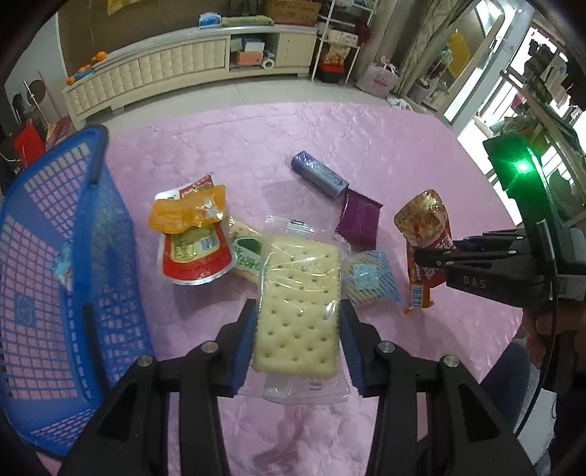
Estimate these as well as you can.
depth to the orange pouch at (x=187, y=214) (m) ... 0.200
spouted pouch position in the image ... not in frame
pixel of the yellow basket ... not in view
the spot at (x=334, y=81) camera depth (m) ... 1.252
